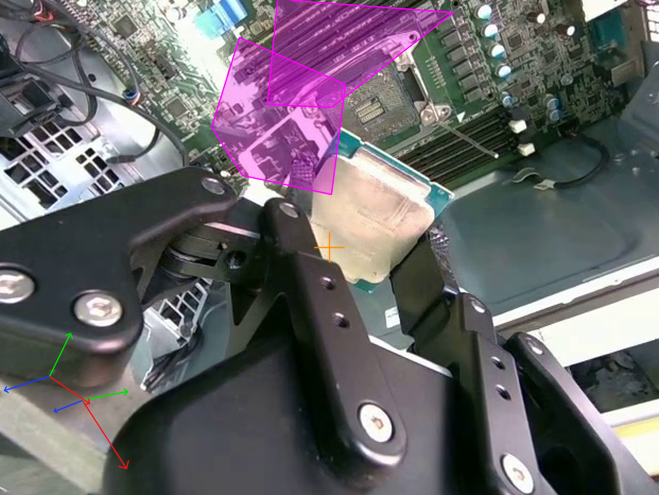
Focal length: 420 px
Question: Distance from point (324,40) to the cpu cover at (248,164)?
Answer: About 9.5 cm

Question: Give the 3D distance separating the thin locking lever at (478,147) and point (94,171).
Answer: About 29.6 cm

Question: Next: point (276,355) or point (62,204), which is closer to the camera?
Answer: Point (276,355)

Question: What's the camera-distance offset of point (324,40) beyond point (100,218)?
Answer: About 19.8 cm

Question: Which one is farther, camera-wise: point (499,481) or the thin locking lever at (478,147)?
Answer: The thin locking lever at (478,147)

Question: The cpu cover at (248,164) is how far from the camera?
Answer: About 28.5 cm

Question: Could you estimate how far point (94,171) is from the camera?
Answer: About 32.7 cm

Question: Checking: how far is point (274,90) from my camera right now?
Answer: About 29.5 cm

